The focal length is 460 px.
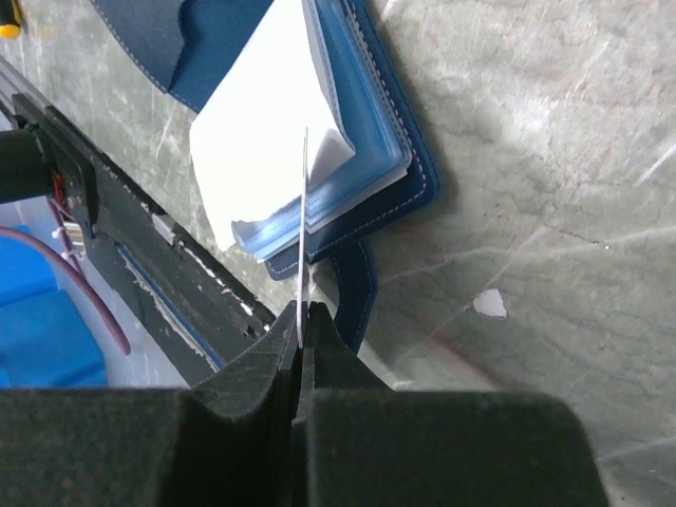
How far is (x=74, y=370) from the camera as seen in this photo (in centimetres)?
51.0

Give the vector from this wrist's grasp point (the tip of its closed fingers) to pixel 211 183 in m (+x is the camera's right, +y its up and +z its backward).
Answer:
(-0.039, 0.045, -0.027)

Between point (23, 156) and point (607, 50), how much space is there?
440mm

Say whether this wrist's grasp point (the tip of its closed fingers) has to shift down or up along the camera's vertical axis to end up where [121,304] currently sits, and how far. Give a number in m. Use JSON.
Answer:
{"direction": "down", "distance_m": 0.028}

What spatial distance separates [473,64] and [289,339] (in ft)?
0.26

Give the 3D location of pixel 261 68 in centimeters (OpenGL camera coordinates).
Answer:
(-2.3, 5.7, -13.9)

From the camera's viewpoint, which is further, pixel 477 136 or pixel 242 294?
pixel 242 294

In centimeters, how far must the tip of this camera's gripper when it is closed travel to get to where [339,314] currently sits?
2.3

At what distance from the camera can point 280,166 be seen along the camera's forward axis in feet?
0.46

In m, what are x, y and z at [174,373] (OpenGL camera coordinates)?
(-0.126, -0.092, -0.348)

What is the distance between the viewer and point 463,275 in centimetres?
13.4

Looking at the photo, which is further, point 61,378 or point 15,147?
point 61,378

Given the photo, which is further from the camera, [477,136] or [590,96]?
[477,136]

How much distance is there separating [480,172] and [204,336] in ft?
0.71

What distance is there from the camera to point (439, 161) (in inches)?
5.06

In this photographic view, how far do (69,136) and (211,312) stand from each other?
22.9 centimetres

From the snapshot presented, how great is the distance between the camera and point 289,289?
203 mm

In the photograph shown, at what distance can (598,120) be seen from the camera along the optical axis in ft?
0.32

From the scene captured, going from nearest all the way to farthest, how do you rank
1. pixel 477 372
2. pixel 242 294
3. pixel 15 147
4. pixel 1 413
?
pixel 1 413
pixel 477 372
pixel 242 294
pixel 15 147

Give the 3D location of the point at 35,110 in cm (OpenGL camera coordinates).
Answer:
(-29.2, 13.8, -42.9)

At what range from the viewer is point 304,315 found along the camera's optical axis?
0.13 metres

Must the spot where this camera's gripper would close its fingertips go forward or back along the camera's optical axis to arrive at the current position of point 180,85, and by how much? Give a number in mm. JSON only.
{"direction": "forward", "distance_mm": 65}

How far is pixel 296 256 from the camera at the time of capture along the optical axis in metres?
0.17

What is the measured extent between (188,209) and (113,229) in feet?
0.47

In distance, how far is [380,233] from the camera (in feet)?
0.50

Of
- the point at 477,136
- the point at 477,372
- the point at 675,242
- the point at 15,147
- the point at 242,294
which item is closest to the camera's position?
the point at 675,242
